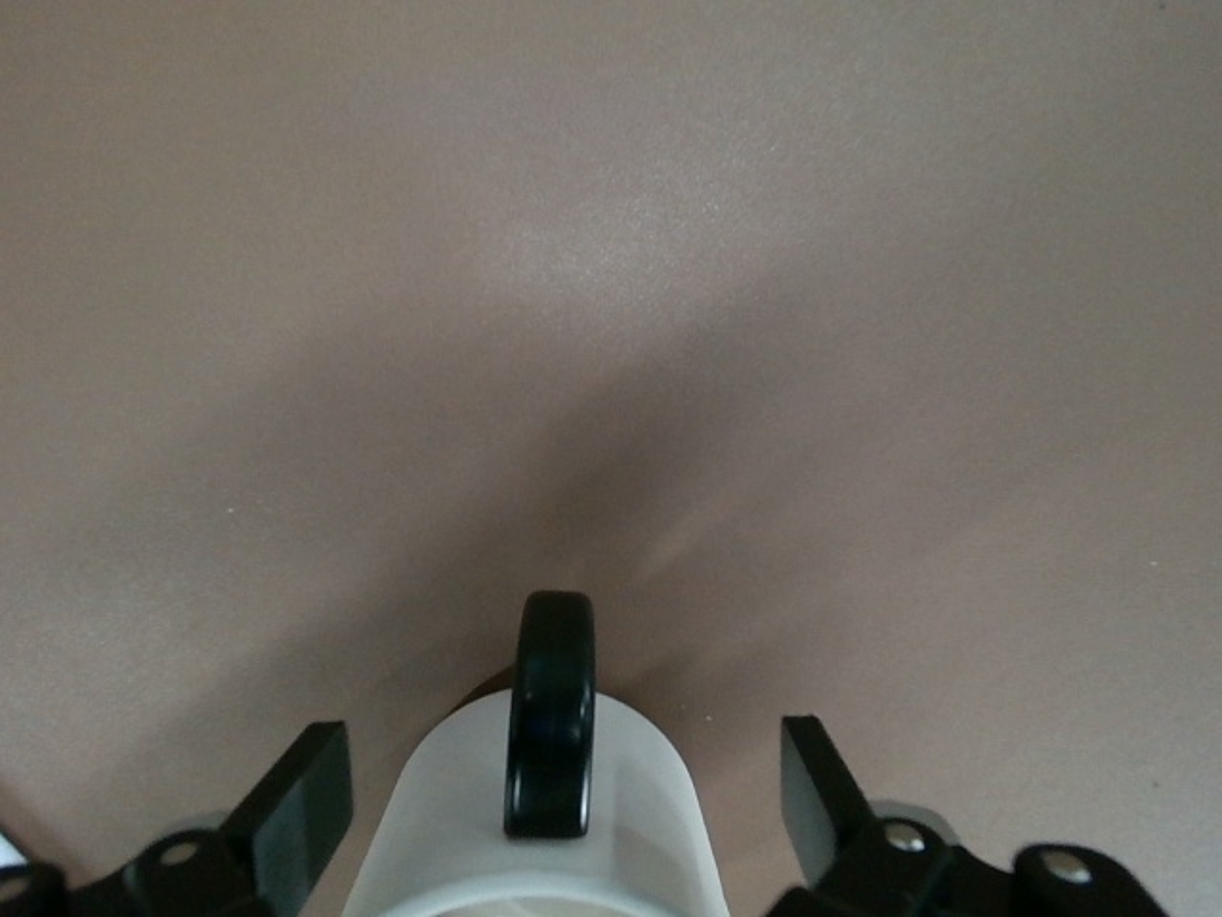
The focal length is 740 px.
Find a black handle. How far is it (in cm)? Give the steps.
Location: (554, 707)
Opposite edges: (544, 840), (560, 590)
Apparent size = √((560 - 544)² + (840 - 590)²) = 251 px
True size ≈ 5.1 cm
Distance = focal length · true size / apparent size = 740 · 5.1 / 251 = 15.0 cm
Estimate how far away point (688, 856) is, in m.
0.159
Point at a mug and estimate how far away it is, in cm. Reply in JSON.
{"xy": [459, 805], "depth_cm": 15.8}
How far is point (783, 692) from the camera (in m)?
0.217
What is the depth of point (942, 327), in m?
0.201
